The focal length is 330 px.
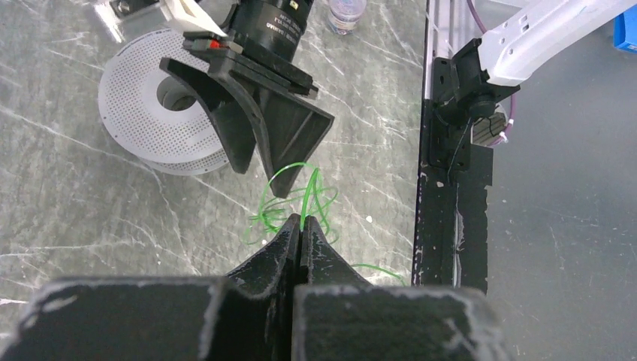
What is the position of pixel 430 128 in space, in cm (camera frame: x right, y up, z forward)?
(18.7, 9.0, 53.6)

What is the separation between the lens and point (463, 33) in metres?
0.60

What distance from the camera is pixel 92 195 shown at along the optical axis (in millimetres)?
454

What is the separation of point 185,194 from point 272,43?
0.31 m

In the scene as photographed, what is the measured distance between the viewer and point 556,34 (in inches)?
12.76

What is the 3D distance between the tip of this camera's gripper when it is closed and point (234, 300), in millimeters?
110

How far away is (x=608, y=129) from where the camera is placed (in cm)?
58.5

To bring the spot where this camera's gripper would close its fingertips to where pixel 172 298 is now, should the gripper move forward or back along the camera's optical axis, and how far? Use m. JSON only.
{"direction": "back", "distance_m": 0.116}

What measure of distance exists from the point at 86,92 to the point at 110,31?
0.38m

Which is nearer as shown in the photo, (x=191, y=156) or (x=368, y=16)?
(x=191, y=156)

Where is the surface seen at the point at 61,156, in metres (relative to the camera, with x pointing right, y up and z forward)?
(-0.368, 0.038, 0.461)

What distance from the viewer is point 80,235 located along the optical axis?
441 mm

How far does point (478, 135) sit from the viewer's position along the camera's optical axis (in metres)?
0.54

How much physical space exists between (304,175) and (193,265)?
20.4cm

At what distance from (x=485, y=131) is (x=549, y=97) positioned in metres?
0.16

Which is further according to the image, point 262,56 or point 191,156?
point 191,156

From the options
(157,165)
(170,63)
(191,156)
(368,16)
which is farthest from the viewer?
(368,16)

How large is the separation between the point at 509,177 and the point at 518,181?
17mm

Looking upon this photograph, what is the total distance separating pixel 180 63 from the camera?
0.26 m

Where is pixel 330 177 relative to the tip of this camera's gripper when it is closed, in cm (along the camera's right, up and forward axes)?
(2.6, 2.5, 35.3)

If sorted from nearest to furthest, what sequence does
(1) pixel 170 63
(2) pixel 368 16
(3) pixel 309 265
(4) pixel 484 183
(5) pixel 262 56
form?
(3) pixel 309 265 → (5) pixel 262 56 → (1) pixel 170 63 → (4) pixel 484 183 → (2) pixel 368 16

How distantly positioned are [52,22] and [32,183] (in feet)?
0.85

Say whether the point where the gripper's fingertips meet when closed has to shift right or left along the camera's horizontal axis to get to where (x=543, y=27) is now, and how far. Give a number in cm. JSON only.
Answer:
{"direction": "right", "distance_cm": 23.7}

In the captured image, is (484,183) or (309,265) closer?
(309,265)

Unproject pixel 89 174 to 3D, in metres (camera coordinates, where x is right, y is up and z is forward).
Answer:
(-0.327, 0.011, 0.460)

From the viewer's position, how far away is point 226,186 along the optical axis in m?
0.48

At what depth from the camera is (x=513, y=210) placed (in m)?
0.53
